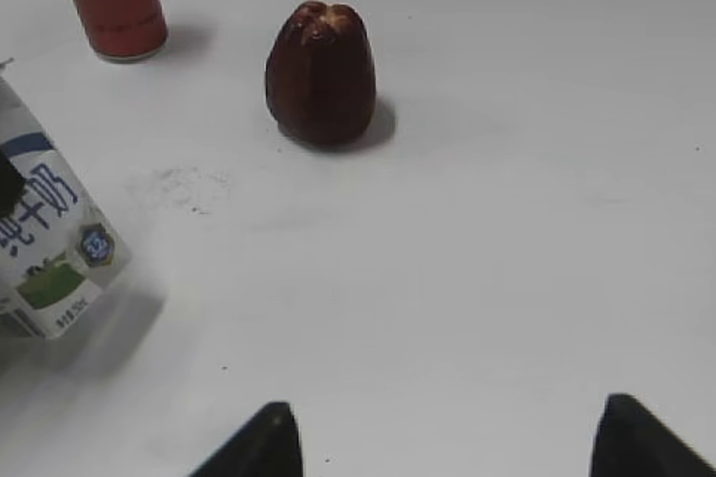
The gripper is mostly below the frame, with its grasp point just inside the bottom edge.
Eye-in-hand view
Distance the end effector must still advance to draw even with the milk @ (40, 229)? Answer in inches. No need to be exact.
About 9 in.
I'm aiming for the milk @ (40, 229): left or right from here?
Left.
